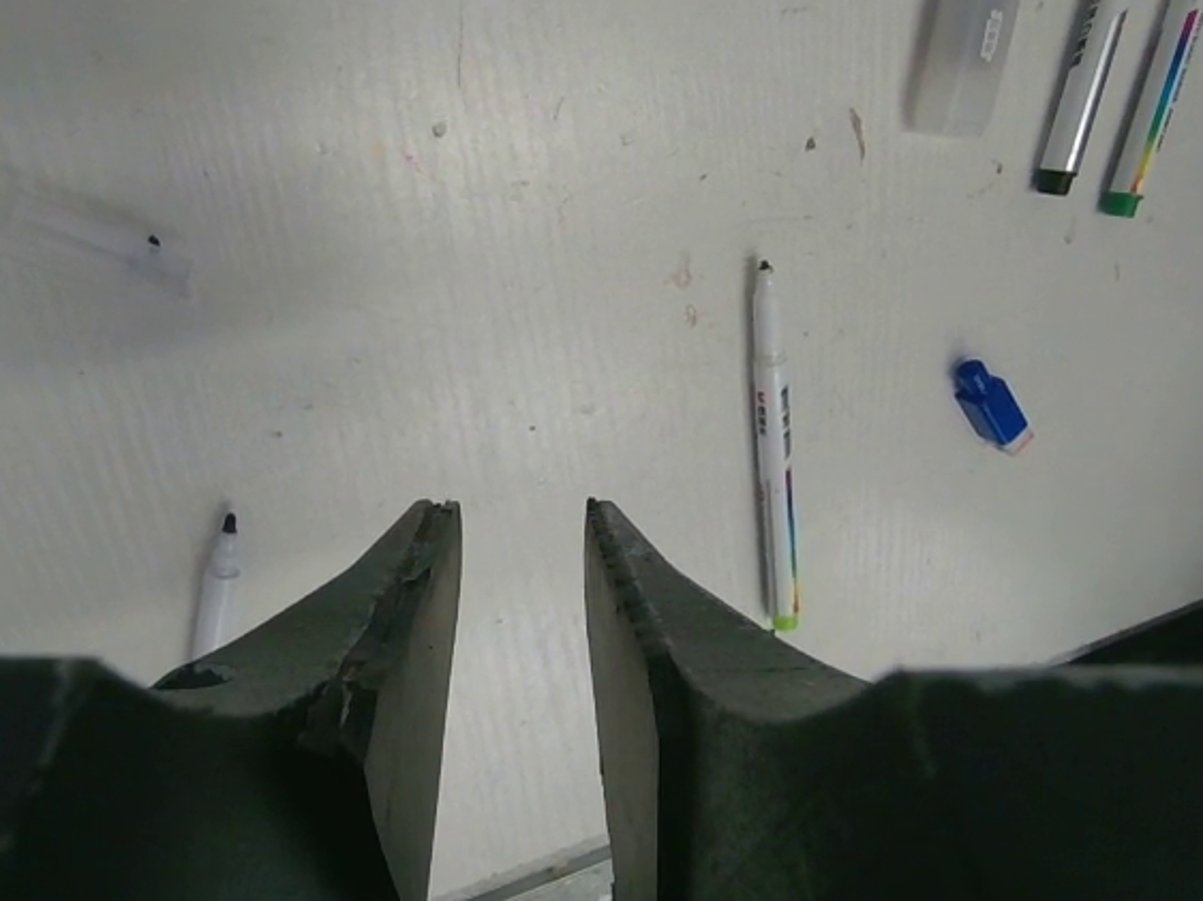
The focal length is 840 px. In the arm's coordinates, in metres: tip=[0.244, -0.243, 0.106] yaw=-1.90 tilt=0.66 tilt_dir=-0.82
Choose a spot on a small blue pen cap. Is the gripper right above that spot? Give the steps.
Small blue pen cap: pixel (985, 401)
Going straight down, the gripper lands at: (411, 387)
Error right in the picture ~ 0.194 m
Error up in the picture ~ -0.019 m
Picture right, in the arm's axes = (cos(yaw), sin(yaw)) = (cos(-1.90), sin(-1.90)) = (-0.323, -0.946)
Picture up, in the arm's axes = (-sin(yaw), cos(yaw)) = (0.946, -0.323)
Move = error right * picture right + error up * picture up = 0.194 * (-0.323, -0.946) + (-0.019) * (0.946, -0.323) = (-0.081, -0.177) m
Target = tip + move = (0.244, -0.243) + (-0.081, -0.177) = (0.163, -0.420) m
Distance to move = sqrt((-0.081)**2 + (-0.177)**2) = 0.195 m
Lined up (within 0.02 m)? 0.195 >= 0.02, so no
